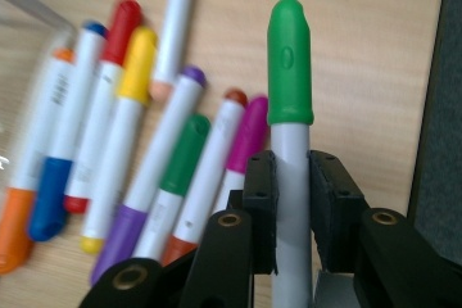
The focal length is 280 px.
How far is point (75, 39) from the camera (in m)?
0.19
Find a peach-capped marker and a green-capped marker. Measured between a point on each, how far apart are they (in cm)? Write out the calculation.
Peach-capped marker: at (185, 236), depth ≈ 14.8 cm
Green-capped marker: at (289, 64), depth ≈ 9.3 cm
Difference across the image ≈ 9.0 cm
Depth difference = 14.8 - 9.3 = 5.5 cm
Distance = √(difference across the image² + depth difference²) = √(9.0² + 5.5²) = 10.5 cm
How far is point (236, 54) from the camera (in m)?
0.18
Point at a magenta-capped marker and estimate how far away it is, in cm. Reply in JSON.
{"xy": [250, 137], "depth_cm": 15.8}
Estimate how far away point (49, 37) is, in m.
0.19
